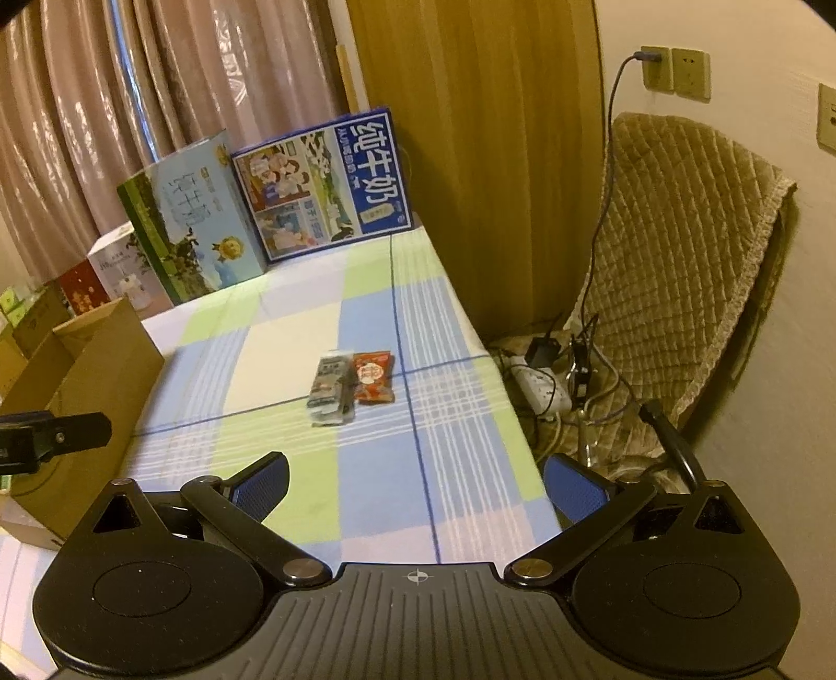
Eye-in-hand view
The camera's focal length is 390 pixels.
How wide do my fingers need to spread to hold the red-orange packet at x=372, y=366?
Somewhere near 3.5 centimetres.
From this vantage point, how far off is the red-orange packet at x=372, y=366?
Approximately 41.4 centimetres.
